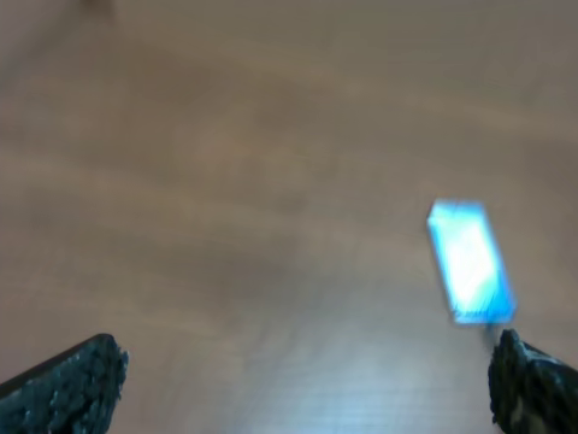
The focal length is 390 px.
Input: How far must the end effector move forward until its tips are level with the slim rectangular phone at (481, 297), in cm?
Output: Looks like 31.6cm.
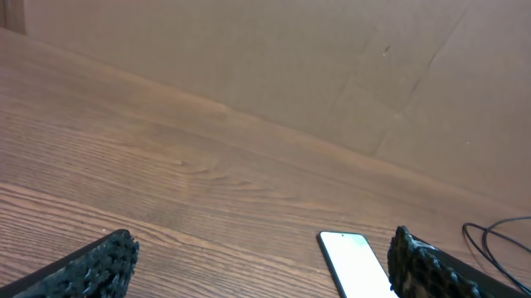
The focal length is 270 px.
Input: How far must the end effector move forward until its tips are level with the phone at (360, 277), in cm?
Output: Looks like 14.7cm.
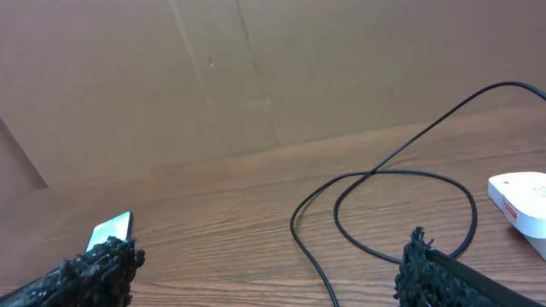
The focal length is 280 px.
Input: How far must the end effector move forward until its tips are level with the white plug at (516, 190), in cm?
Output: Looks like 17.6cm.
